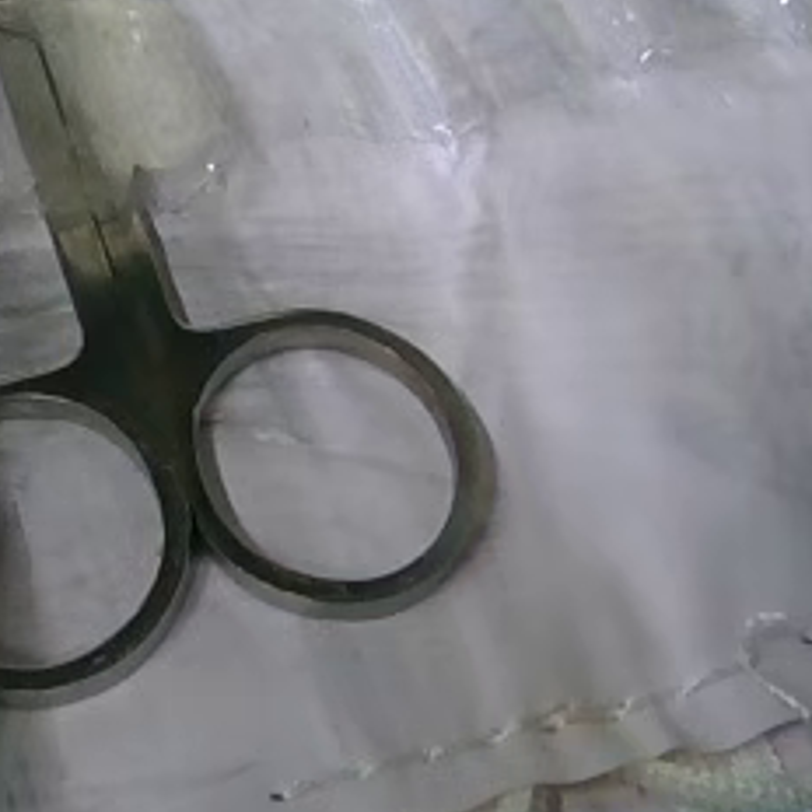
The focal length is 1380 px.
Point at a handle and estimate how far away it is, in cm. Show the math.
Pixel: (309, 330)
Opposite edges: (197, 465), (495, 465)
Span in the image = 495 - 197 = 298 px
Actual span ≈ 2.2 cm
Distance from the camera = focal length × actual span / span in the image = 1380 × 2.2 / 298 = 10.2 cm
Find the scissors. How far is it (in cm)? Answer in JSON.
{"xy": [145, 376], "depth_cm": 10.5}
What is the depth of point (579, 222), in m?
0.112
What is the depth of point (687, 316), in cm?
10.6
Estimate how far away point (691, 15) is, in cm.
12.9
